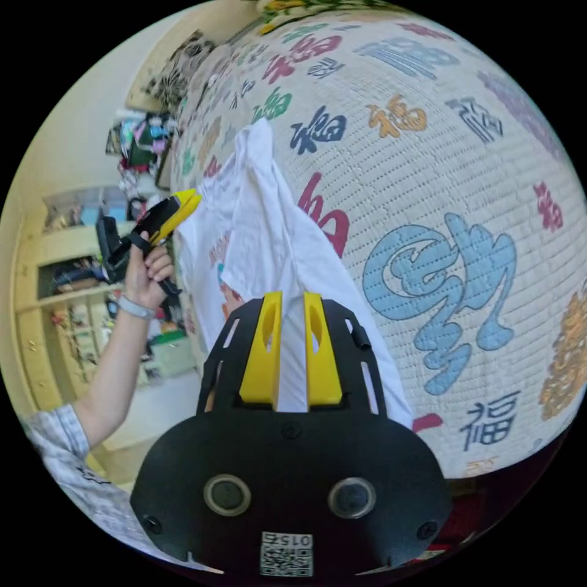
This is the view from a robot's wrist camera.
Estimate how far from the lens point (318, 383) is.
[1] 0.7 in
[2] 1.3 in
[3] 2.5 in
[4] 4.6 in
3
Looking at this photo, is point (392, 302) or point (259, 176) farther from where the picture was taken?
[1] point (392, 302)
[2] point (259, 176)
2
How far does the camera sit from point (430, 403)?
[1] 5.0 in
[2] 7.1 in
1
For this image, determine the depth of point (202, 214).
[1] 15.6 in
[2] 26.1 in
1
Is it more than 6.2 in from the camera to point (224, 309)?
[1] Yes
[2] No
1
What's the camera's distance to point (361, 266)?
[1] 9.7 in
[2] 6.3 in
2
